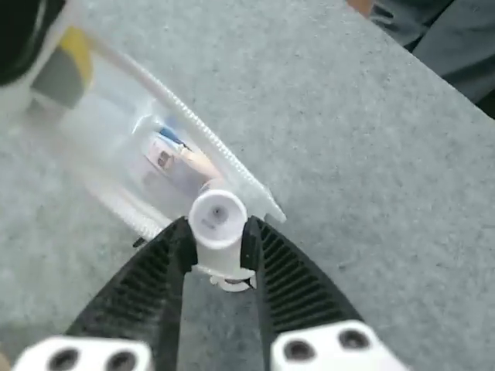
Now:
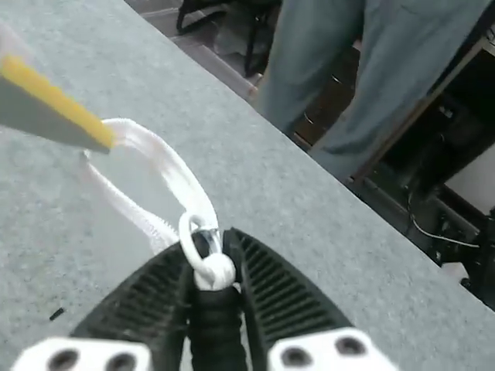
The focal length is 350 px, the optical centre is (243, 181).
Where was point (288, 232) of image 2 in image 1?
[394, 154]
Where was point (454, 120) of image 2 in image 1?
out of view
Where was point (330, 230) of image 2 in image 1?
[447, 152]
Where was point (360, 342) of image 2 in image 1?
on the gripper
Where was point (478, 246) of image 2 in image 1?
out of view
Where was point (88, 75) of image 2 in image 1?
out of view
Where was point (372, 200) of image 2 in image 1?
hidden
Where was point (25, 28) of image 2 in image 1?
out of view
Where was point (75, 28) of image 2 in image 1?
out of view
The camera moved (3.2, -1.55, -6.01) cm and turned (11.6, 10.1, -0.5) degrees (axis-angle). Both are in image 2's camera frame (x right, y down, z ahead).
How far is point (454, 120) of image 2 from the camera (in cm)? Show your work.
Same point in image 1: out of view, so can't triangulate
Depth ≈ 135.9 cm
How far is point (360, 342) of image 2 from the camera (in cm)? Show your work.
Same point in image 1: it moves with the camera, so can't triangulate
Depth ≈ 7.7 cm
